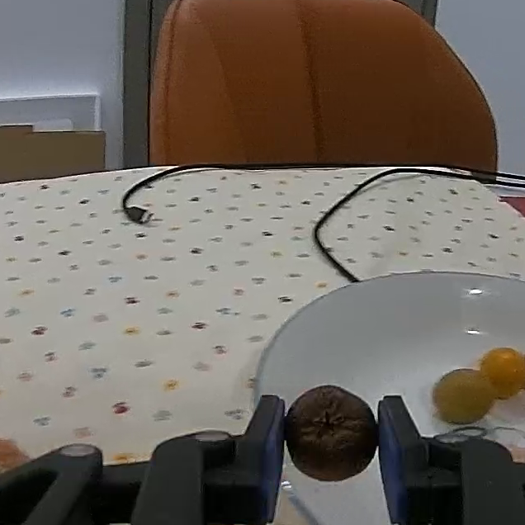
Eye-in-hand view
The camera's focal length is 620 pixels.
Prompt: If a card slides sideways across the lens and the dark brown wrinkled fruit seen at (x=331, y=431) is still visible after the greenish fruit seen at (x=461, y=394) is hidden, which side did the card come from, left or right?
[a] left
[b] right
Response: [b] right

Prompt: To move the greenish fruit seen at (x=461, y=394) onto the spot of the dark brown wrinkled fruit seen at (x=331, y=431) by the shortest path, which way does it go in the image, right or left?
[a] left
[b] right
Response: [a] left

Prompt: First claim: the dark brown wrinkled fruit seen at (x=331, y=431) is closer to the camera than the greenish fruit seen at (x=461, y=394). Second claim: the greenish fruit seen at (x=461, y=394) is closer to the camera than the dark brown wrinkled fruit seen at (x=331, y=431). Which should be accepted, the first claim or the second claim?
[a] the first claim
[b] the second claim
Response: [a] the first claim

